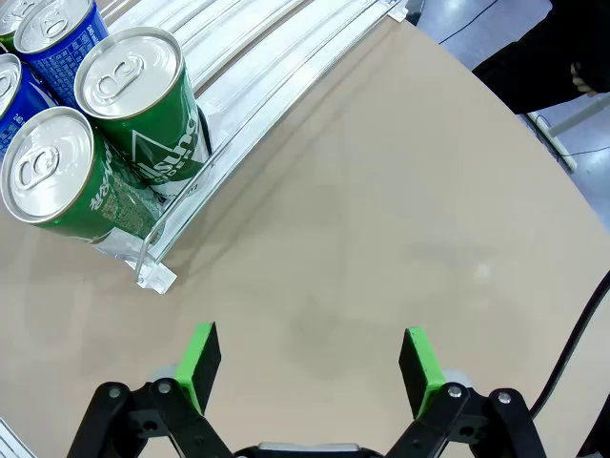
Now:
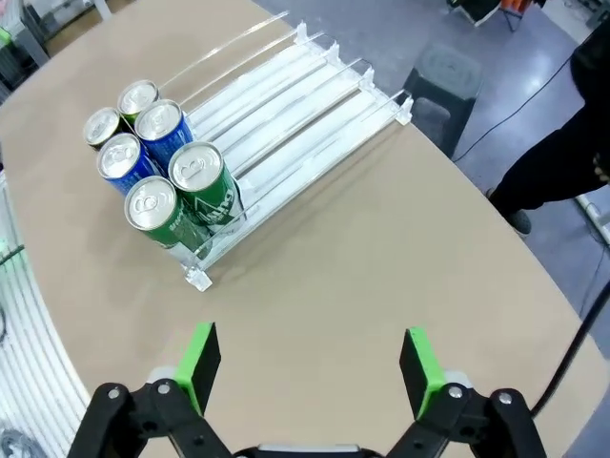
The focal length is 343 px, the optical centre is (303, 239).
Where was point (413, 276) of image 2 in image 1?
[457, 213]
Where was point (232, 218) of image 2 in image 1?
[197, 165]
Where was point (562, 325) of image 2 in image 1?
[600, 250]
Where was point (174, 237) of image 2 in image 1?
[104, 220]
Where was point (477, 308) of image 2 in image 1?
[528, 243]
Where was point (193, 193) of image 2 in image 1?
[125, 122]
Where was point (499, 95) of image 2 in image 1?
[434, 13]
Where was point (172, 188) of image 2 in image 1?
[84, 123]
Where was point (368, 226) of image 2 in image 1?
[389, 152]
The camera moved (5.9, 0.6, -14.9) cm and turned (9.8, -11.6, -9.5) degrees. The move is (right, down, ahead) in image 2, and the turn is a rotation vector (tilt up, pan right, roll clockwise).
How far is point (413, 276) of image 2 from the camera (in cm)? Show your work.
In image 1: (457, 213)
Lens distortion: too large to triangulate
Depth by eye: about 40.3 cm
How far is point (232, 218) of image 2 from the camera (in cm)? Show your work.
In image 1: (197, 165)
Lens distortion: too large to triangulate
Depth by eye: about 37.5 cm
